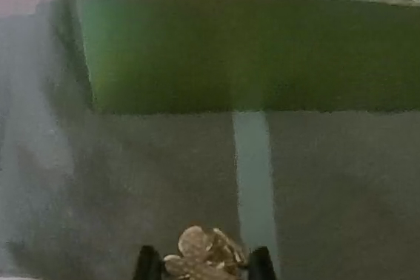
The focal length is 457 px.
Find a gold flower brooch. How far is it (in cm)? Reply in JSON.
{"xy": [204, 272], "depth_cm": 11.7}
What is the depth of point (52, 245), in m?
0.17
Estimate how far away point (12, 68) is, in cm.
21.9
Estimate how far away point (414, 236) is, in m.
0.18
